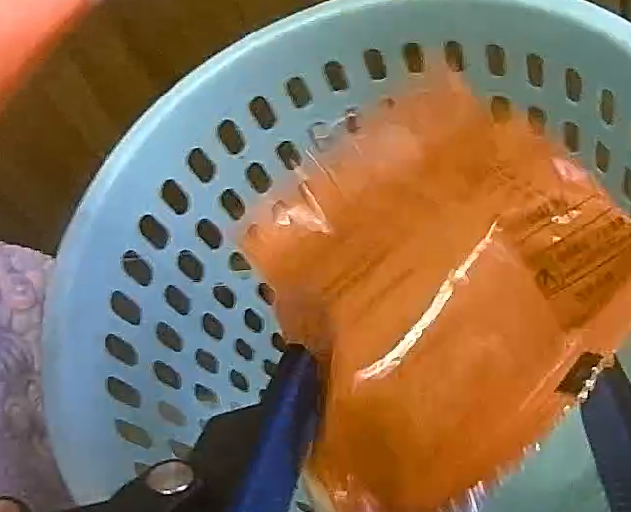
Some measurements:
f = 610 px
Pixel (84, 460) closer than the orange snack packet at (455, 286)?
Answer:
nope
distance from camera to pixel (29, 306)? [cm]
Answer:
30.9 centimeters
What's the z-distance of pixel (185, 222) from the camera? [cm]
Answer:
29.5 centimeters
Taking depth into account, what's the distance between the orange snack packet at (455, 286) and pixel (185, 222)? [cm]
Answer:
21.4 centimeters
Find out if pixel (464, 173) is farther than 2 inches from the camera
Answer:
yep
